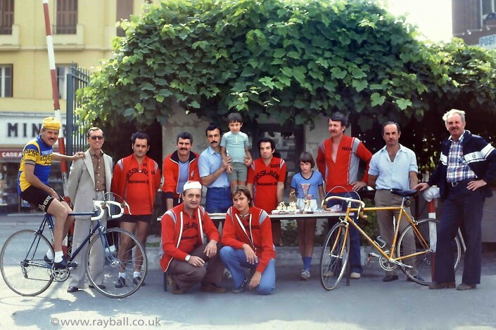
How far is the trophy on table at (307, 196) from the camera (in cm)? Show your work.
Edge pixels: (307, 184), (308, 212)
Real size ≈ 36.6 cm
Size in pixels = √((308 − 307)² + (212 − 184)²) = 28 px
Focal length ≈ 670 px
Distance = focal length × real size ÷ size in pixels = 670 × 36.6 ÷ 28 = 875.8 cm
